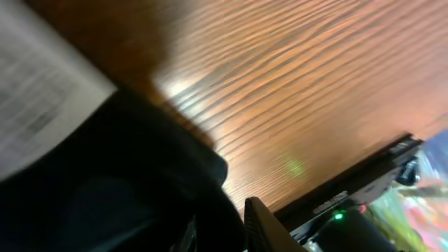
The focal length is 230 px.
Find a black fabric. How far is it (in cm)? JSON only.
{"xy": [110, 195], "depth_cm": 12.8}
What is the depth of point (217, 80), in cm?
12.9
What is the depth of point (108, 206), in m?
0.129
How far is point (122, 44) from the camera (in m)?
0.097
